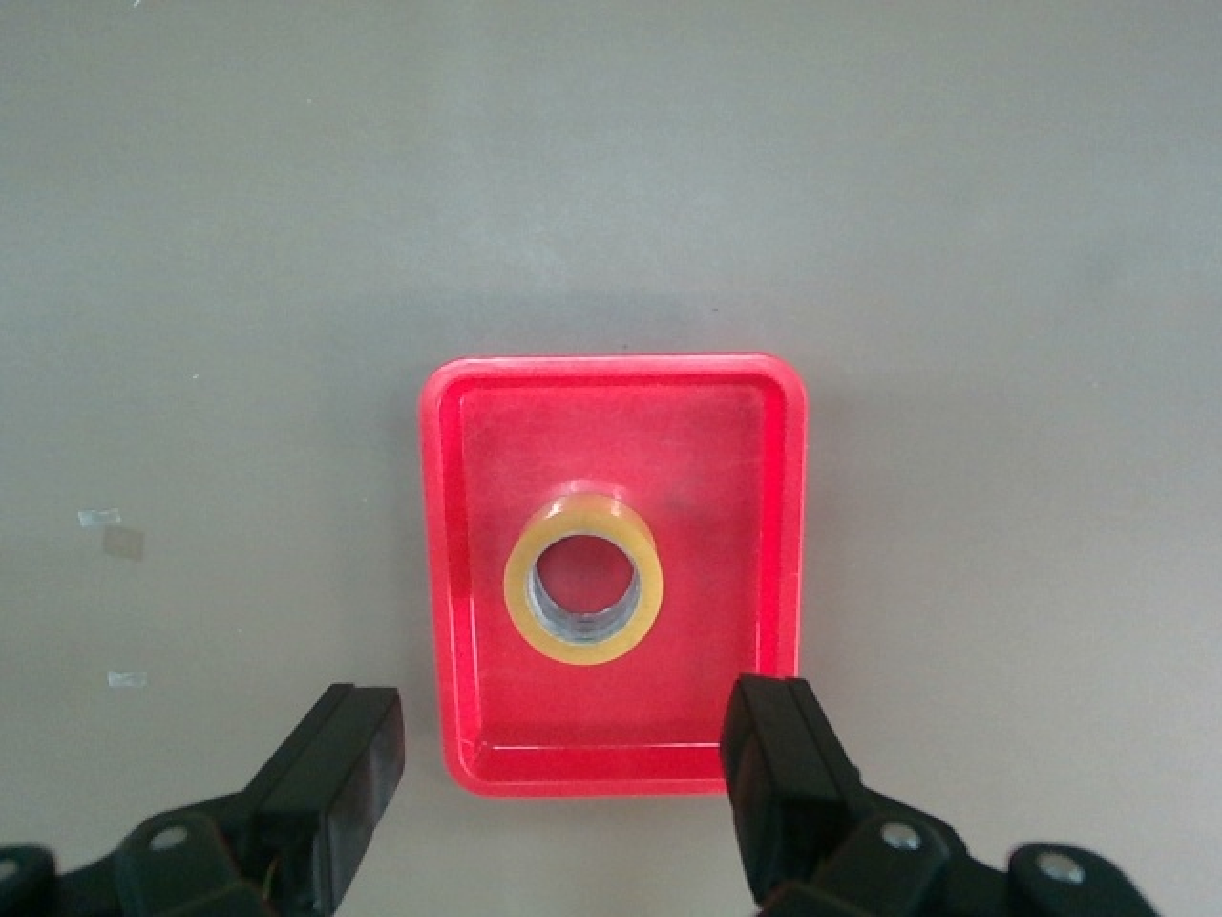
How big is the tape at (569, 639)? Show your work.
True span: about 12.0 cm
Edge pixels: (584, 493), (584, 663)
Apparent span = 663 - 493 = 170 px
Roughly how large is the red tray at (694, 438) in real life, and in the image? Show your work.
True span: about 32.9 cm
Edge pixels: (612, 358), (619, 793)
Apparent span = sqrt((619 - 612)^2 + (793 - 358)^2) = 435 px
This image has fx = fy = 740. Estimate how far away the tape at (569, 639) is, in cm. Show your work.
Distance = focal length * true span / apparent span = 740 * 12.0 / 170 = 52.2 cm
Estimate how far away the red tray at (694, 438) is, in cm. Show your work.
Distance = focal length * true span / apparent span = 740 * 32.9 / 435 = 56.0 cm
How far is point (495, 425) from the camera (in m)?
0.535
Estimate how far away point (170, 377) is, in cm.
52.9
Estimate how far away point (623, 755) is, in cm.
58.0
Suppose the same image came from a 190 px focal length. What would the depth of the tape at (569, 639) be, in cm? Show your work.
Distance = focal length * true span / apparent span = 190 * 12.0 / 170 = 13.4 cm
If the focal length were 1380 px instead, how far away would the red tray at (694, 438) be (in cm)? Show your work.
Distance = focal length * true span / apparent span = 1380 * 32.9 / 435 = 104.4 cm
